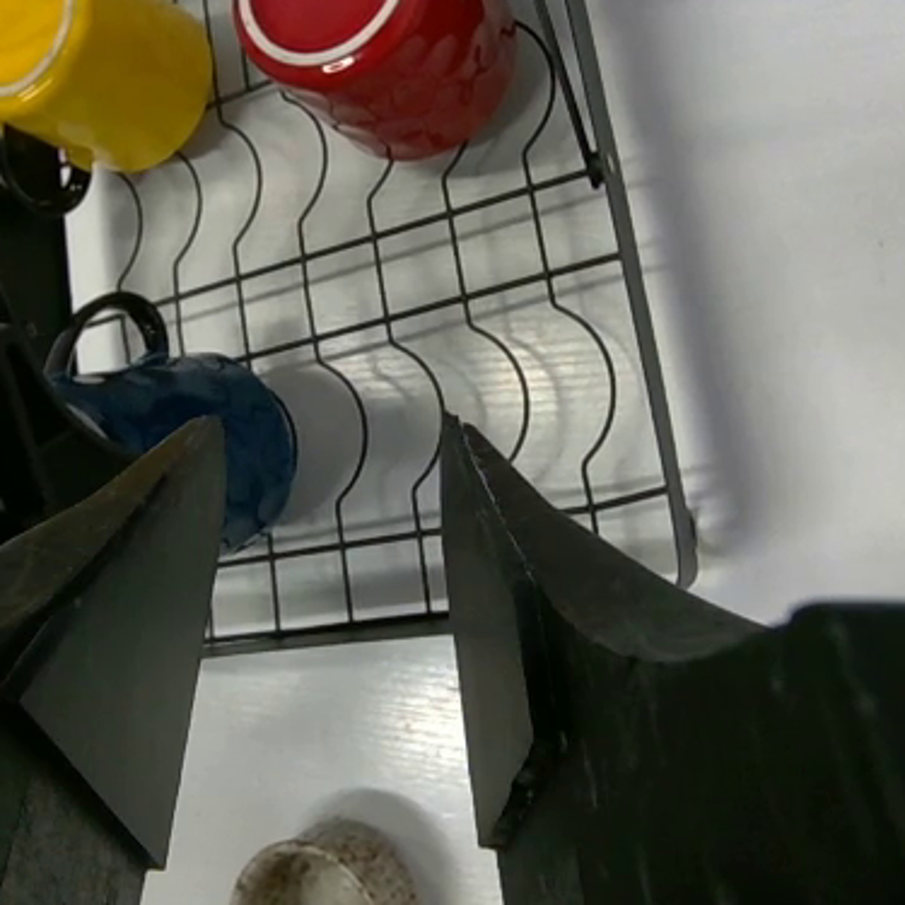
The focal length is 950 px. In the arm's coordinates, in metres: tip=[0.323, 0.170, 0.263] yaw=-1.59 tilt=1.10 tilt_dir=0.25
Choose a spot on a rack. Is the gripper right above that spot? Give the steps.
Rack: pixel (394, 295)
Going straight down, the gripper lands at: (652, 466)
Error right in the image: about -0.108 m
Error up in the image: about 0.076 m
Image right, in the arm's axes = (cos(yaw), sin(yaw)) = (cos(-1.59), sin(-1.59)) = (-0.019, -1.000)
Image up, in the arm's axes = (-sin(yaw), cos(yaw)) = (1.000, -0.019)
Move = error right * image right + error up * image up = -0.108 * (-0.019, -1.000) + 0.076 * (1.000, -0.019) = (0.078, 0.107) m
New position = tip + move = (0.323, 0.170) + (0.078, 0.107) = (0.401, 0.277) m
Length of the move = sqrt(0.078^2 + 0.107^2) = 0.132 m
Lined up (within 0.02 m)? 0.132 >= 0.02, so no
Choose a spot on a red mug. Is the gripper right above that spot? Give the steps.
Red mug: pixel (368, 8)
Going straight down, the gripper lands at: (652, 466)
Error right in the image: about -0.065 m
Error up in the image: about 0.154 m
Image right, in the arm's axes = (cos(yaw), sin(yaw)) = (cos(-1.59), sin(-1.59)) = (-0.019, -1.000)
Image up, in the arm's axes = (-sin(yaw), cos(yaw)) = (1.000, -0.019)
Move = error right * image right + error up * image up = -0.065 * (-0.019, -1.000) + 0.154 * (1.000, -0.019) = (0.155, 0.062) m
New position = tip + move = (0.323, 0.170) + (0.155, 0.062) = (0.478, 0.232) m
Length of the move = sqrt(0.155^2 + 0.062^2) = 0.167 m
Lined up (within 0.02 m)? 0.167 >= 0.02, so no
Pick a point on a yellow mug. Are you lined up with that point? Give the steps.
Yellow mug: pixel (71, 54)
Going straight down, the gripper lands at: (652, 466)
Error right in the image: about -0.203 m
Error up in the image: about 0.168 m
Image right, in the arm's axes = (cos(yaw), sin(yaw)) = (cos(-1.59), sin(-1.59)) = (-0.019, -1.000)
Image up, in the arm's axes = (-sin(yaw), cos(yaw)) = (1.000, -0.019)
Move = error right * image right + error up * image up = -0.203 * (-0.019, -1.000) + 0.168 * (1.000, -0.019) = (0.172, 0.200) m
New position = tip + move = (0.323, 0.170) + (0.172, 0.200) = (0.495, 0.370) m
Length of the move = sqrt(0.172^2 + 0.200^2) = 0.264 m
Lined up (within 0.02 m)? 0.264 >= 0.02, so no
